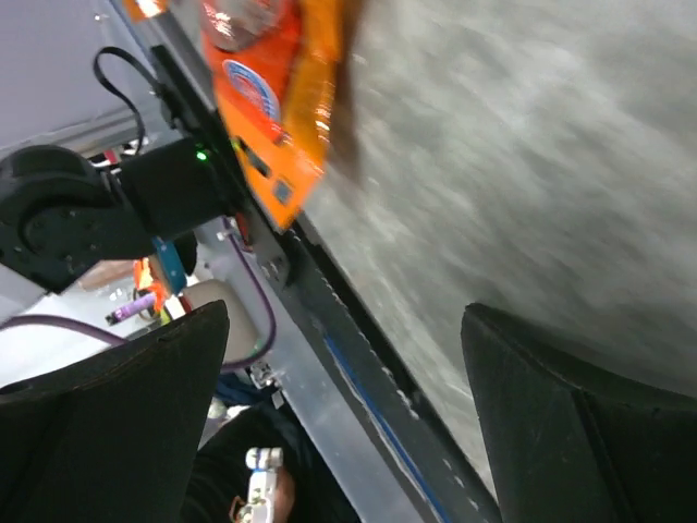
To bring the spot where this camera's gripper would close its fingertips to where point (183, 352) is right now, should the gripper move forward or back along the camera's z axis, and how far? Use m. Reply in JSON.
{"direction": "back", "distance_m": 0.037}

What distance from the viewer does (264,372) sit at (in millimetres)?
735

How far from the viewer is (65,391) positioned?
0.073m

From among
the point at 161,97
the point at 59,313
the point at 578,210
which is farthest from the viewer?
the point at 59,313

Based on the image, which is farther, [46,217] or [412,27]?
[46,217]

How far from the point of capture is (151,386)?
9.6 centimetres

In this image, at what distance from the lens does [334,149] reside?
0.177 meters

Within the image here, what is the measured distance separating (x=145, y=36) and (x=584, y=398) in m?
0.406

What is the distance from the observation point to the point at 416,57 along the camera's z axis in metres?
0.114

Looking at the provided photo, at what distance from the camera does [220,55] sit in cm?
14.6

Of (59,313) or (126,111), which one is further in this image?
(59,313)

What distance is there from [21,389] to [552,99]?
0.115m

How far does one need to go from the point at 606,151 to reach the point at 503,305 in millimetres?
61

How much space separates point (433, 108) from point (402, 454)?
249mm

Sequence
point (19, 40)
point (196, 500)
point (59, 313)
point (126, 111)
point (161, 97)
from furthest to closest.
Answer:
point (59, 313) → point (196, 500) → point (126, 111) → point (19, 40) → point (161, 97)

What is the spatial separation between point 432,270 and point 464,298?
0.016m

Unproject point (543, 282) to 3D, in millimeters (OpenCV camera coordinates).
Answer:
(50, 6, 115)

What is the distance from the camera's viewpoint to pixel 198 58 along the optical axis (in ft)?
0.889

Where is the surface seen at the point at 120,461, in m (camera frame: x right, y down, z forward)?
(-0.047, 0.040, 0.084)

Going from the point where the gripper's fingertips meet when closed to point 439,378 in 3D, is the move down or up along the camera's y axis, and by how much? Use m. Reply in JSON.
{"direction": "down", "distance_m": 0.037}

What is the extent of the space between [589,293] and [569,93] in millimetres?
48

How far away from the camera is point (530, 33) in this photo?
0.085m

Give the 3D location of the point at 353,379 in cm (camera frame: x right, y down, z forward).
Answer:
(-0.2, 8.5, 30.3)

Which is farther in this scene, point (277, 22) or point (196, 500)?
point (196, 500)

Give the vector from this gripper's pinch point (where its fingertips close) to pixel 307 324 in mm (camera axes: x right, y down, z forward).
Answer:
(-34, 33, 189)

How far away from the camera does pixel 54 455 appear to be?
6.6cm

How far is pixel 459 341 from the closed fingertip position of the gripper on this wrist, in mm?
50
